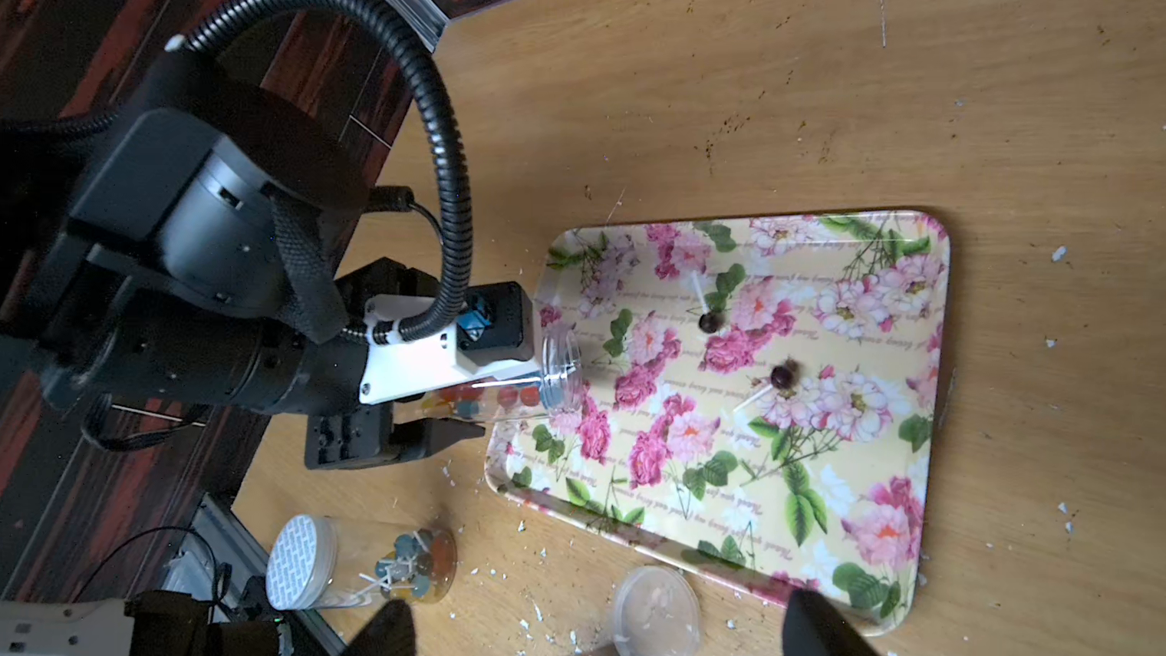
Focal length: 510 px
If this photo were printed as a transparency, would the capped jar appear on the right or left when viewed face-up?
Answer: left
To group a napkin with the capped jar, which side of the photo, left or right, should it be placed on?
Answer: left
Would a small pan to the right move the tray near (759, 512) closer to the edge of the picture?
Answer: no
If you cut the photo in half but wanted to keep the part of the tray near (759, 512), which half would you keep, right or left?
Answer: right
